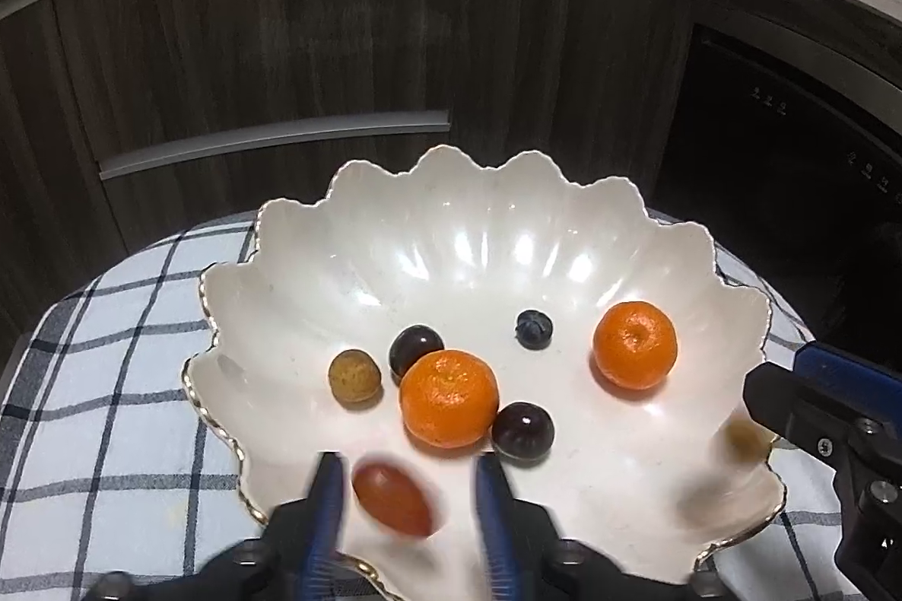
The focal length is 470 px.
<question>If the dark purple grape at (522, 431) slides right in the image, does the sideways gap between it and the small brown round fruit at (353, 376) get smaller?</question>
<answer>no</answer>
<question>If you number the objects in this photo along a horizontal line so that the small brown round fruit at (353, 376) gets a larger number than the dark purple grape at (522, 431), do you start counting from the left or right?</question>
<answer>right</answer>
